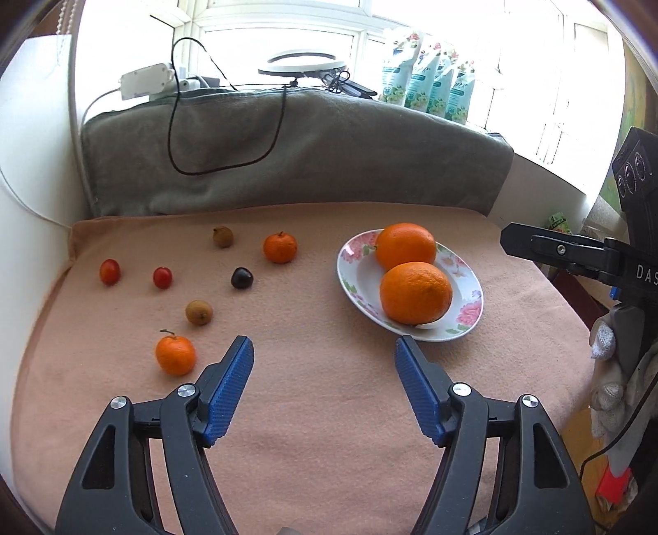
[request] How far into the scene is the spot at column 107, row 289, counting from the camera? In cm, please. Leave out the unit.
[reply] 23.5
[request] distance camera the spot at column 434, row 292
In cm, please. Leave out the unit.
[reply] 20.4
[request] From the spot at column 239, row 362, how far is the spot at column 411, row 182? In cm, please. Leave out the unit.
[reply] 42.3
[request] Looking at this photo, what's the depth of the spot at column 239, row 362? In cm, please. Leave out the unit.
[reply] 9.6
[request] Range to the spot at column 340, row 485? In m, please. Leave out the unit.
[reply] 0.133
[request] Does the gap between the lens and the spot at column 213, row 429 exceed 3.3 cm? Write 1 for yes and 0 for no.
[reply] 1
